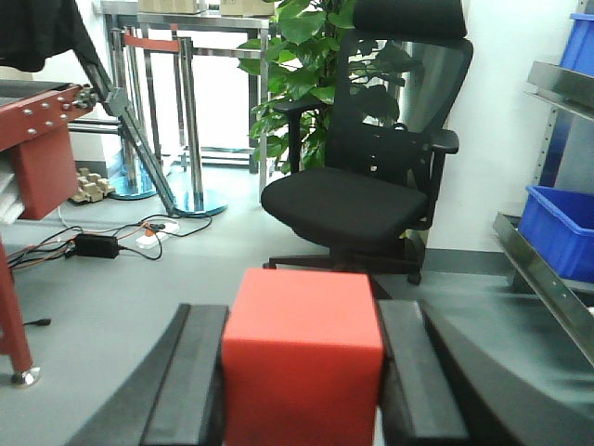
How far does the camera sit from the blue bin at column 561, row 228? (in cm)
132.8 centimeters

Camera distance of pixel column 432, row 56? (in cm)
158.0 centimeters

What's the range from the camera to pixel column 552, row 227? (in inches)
54.2 inches

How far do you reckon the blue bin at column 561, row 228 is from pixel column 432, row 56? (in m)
0.698 meters

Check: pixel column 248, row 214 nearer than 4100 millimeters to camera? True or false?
true

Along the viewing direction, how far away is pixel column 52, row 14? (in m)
1.174 meters

